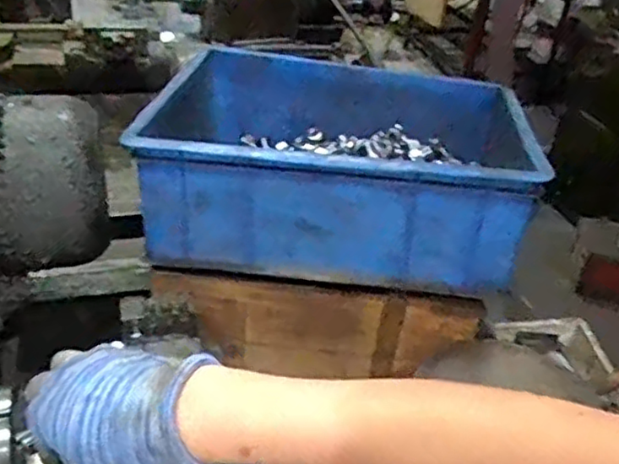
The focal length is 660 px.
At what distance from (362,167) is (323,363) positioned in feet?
0.902

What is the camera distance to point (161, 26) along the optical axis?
4.565ft

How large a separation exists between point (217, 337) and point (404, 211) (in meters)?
0.256

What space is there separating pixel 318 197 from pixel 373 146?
15.6cm

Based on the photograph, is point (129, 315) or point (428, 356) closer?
point (129, 315)

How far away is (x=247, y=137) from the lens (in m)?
0.870

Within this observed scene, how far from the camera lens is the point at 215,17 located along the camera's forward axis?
1.353m

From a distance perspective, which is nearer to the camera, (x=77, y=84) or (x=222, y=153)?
(x=222, y=153)

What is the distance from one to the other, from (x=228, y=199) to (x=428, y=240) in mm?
199

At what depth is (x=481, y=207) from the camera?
61.4 centimetres

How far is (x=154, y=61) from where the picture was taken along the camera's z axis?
1252 mm

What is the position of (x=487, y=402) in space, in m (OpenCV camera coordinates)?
(0.083, 0.080, 0.304)

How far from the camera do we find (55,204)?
685 millimetres

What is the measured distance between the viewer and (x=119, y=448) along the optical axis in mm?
343

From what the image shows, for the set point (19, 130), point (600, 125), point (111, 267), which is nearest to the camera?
point (19, 130)

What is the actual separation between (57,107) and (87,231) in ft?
0.457

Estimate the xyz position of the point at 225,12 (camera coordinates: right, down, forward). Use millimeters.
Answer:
(-169, -446, 1340)

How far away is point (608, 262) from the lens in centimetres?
232.6

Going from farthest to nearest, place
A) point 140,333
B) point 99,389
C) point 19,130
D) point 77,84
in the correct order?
point 77,84 > point 19,130 > point 140,333 > point 99,389

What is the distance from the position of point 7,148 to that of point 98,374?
39.1cm

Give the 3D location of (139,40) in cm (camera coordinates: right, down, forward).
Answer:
(-31.7, -35.7, 124.0)

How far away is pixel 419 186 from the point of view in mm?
610

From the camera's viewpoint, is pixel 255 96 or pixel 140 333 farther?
pixel 255 96
